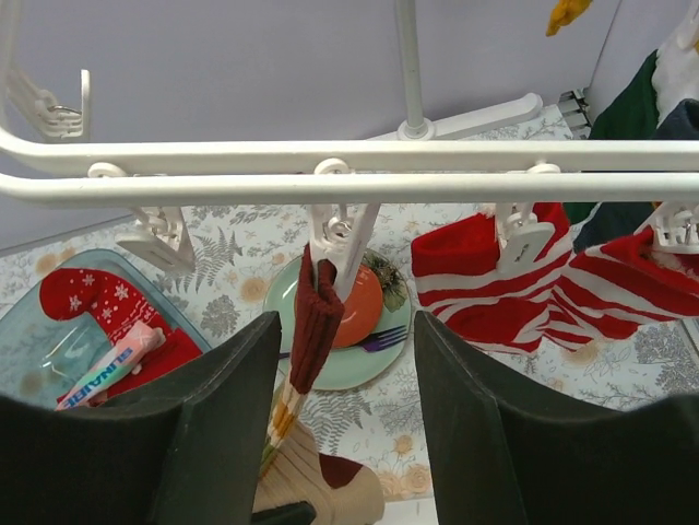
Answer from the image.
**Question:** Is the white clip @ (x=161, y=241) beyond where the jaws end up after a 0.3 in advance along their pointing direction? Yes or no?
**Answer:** Yes.

